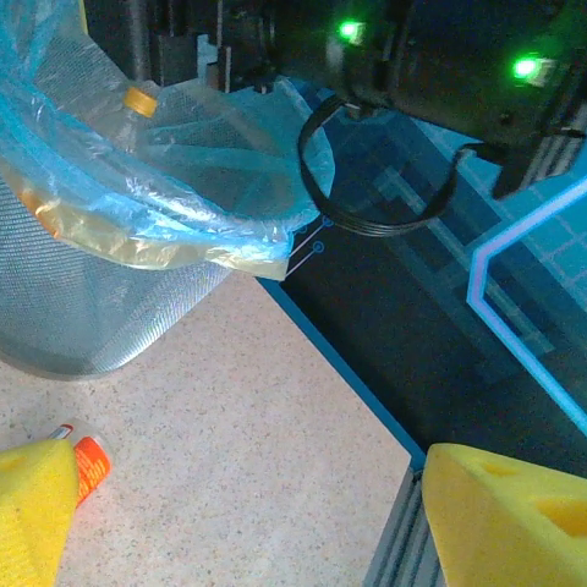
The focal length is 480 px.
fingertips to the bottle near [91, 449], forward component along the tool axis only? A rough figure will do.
21 cm
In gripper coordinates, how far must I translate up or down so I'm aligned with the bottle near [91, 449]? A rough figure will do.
down by 21 cm
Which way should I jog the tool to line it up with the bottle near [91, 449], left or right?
left
